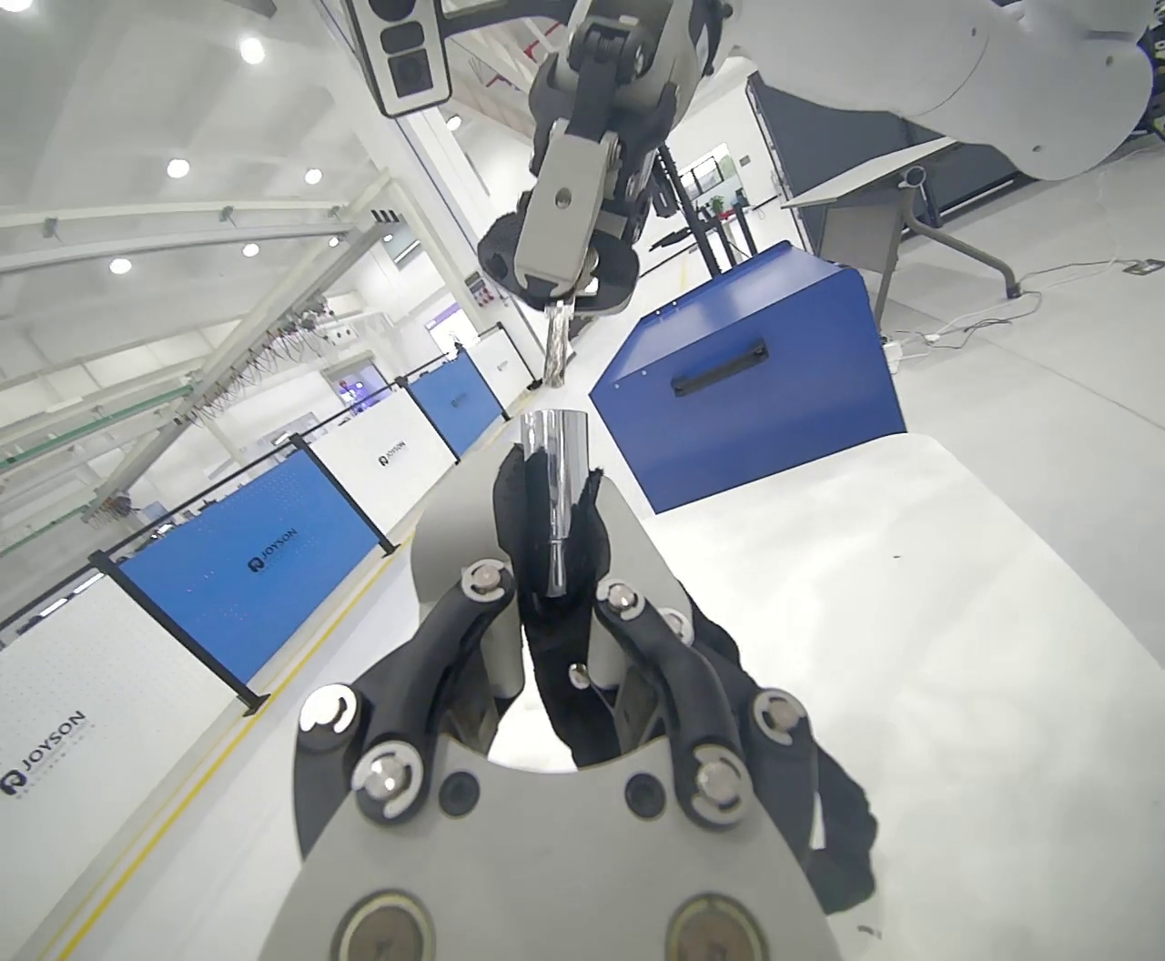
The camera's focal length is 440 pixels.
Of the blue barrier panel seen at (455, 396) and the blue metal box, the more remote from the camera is the blue barrier panel.
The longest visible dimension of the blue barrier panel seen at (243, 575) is 129.7 cm.
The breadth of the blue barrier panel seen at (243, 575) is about 92.2 cm.
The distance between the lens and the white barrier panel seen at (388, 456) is 393.2 cm.
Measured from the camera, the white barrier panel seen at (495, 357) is 600.5 cm away.
